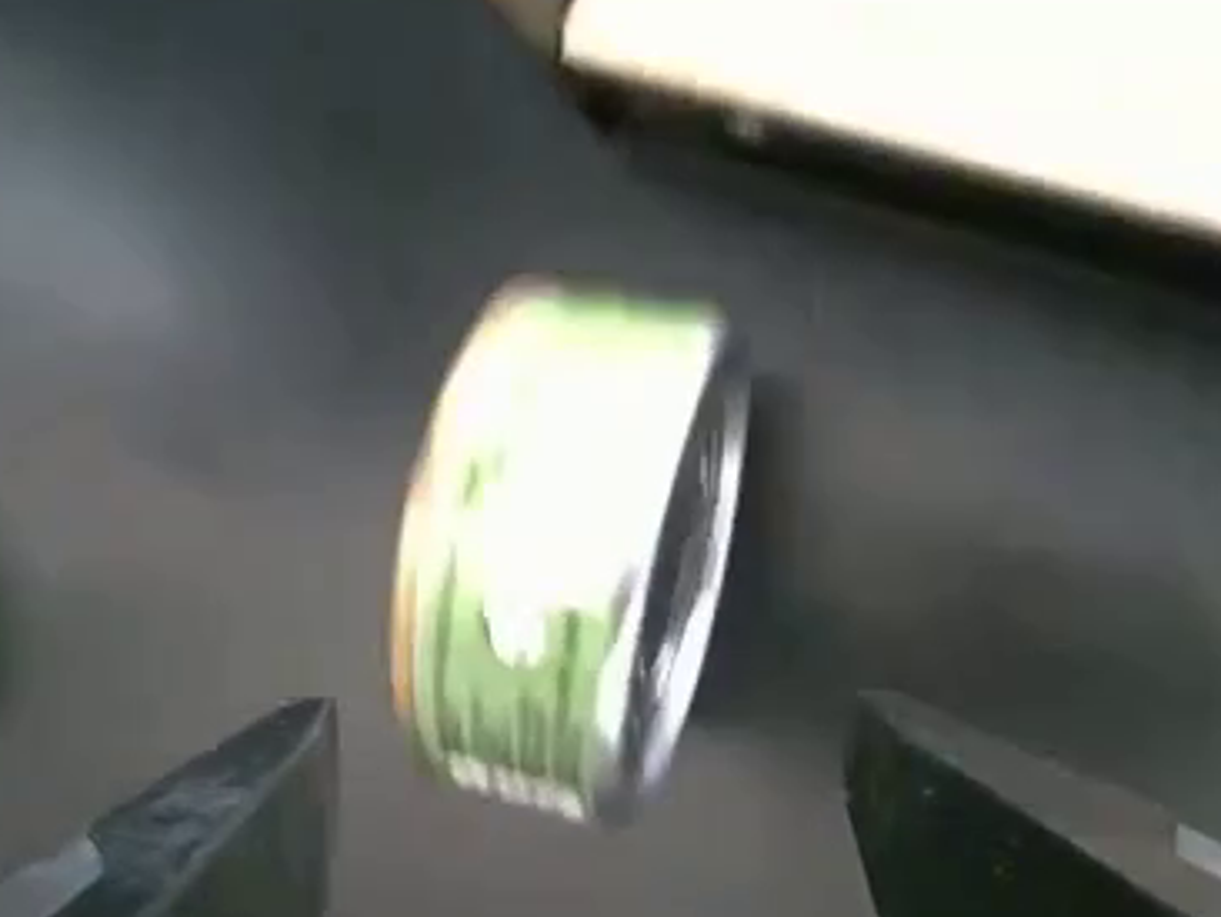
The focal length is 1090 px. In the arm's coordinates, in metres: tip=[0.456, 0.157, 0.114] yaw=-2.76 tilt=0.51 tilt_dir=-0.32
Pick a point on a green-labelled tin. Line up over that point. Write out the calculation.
Green-labelled tin: pixel (562, 561)
Going straight down, the gripper lands at: (780, 629)
Offset right in the image ≈ -0.019 m
Offset up in the image ≈ 0.016 m
Image right, in the arm's axes = (cos(yaw), sin(yaw)) = (cos(-2.76), sin(-2.76)) = (-0.928, -0.372)
Image up, in the arm's axes = (-sin(yaw), cos(yaw)) = (0.372, -0.928)
Move = offset right * image right + offset up * image up = -0.019 * (-0.928, -0.372) + 0.016 * (0.372, -0.928) = (0.024, -0.008) m
Target = tip + move = (0.456, 0.157) + (0.024, -0.008) = (0.480, 0.149) m
Distance to move = sqrt(0.024^2 + (-0.008)^2) = 0.025 m
Lined up to begin with (within 0.02 m)? 0.025 >= 0.02, so no
